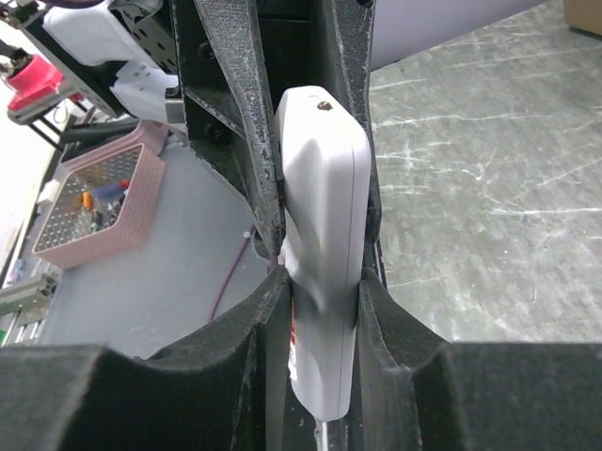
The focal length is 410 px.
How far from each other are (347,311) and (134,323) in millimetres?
475

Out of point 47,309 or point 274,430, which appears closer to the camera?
point 274,430

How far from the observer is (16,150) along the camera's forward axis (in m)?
2.811

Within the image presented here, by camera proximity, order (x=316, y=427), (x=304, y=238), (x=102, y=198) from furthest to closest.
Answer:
1. (x=102, y=198)
2. (x=316, y=427)
3. (x=304, y=238)

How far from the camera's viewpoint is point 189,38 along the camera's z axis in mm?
148

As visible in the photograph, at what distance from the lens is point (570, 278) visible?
32.4cm

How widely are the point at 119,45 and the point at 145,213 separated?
323mm

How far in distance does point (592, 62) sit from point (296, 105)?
481mm

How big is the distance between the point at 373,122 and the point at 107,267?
1.449ft

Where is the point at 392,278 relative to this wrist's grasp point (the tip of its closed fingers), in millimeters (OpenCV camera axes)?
(83, 35, 255)

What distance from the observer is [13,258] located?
2602 millimetres

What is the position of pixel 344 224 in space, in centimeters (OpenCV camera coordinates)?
(1.2, 0.0, 11.2)

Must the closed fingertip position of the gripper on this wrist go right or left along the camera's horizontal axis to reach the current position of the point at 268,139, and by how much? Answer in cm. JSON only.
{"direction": "left", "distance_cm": 1.8}

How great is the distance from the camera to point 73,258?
0.655 metres

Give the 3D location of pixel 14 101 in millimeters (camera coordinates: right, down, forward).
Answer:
(-781, -340, 1191)

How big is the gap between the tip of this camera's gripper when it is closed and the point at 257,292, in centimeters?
3.8

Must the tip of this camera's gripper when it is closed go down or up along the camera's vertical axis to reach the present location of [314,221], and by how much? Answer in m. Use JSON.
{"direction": "up", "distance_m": 0.019}

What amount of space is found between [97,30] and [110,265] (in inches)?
14.63

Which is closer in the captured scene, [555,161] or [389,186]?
[555,161]

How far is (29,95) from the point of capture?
1.170m

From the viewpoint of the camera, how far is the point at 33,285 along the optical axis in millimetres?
653

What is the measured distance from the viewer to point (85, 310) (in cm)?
60.2

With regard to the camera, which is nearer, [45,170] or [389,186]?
[389,186]

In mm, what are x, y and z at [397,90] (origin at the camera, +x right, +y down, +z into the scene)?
(135, -188, 558)

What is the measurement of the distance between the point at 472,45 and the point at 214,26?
20.81 inches

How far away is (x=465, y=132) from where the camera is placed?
46.2cm

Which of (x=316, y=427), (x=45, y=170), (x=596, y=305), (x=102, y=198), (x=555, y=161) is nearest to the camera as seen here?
(x=596, y=305)
